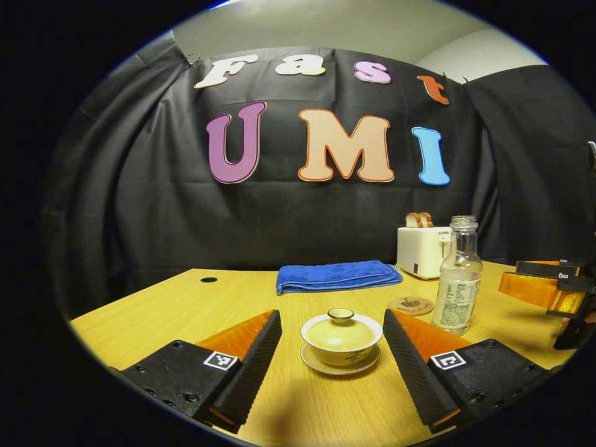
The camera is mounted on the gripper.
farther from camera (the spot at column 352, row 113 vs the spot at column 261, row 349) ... the spot at column 352, row 113
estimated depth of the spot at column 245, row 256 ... 686 mm
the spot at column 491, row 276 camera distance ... 336 mm
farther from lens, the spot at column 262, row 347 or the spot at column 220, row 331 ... the spot at column 220, row 331
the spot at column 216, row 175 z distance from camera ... 664 mm
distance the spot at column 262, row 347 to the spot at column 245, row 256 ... 613 mm
